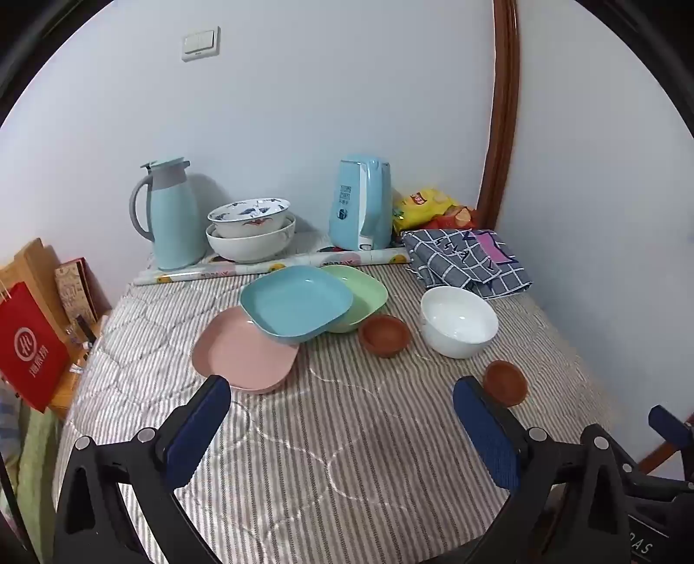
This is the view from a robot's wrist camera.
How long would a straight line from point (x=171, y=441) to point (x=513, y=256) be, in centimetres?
67.6 centimetres.
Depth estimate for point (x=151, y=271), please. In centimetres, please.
48.1 centimetres.
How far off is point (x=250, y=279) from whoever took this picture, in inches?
19.4 inches.
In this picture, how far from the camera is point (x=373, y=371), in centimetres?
34.3 centimetres.
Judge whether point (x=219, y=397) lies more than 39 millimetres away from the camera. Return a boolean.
True
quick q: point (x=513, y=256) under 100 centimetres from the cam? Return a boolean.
True
